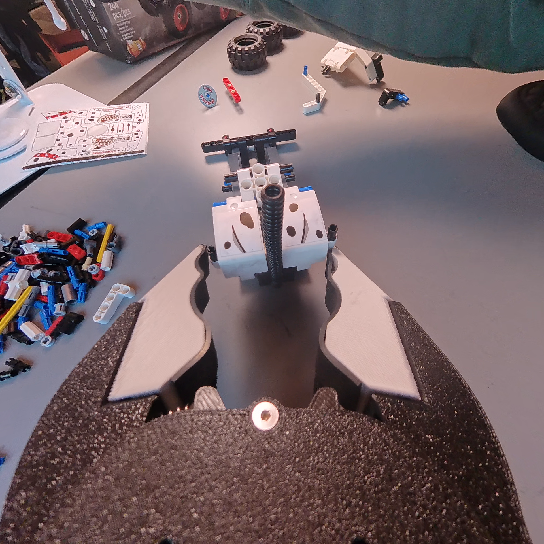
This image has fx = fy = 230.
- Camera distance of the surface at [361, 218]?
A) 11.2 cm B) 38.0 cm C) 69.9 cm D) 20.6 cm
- D) 20.6 cm
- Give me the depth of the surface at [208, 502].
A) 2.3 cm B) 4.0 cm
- B) 4.0 cm
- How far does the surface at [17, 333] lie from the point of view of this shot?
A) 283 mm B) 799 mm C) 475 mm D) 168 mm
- D) 168 mm
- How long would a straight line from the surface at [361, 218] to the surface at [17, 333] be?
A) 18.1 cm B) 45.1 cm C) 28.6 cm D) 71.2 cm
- C) 28.6 cm
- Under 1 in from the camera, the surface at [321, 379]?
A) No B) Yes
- A) No
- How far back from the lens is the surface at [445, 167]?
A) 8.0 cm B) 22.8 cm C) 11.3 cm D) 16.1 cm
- B) 22.8 cm
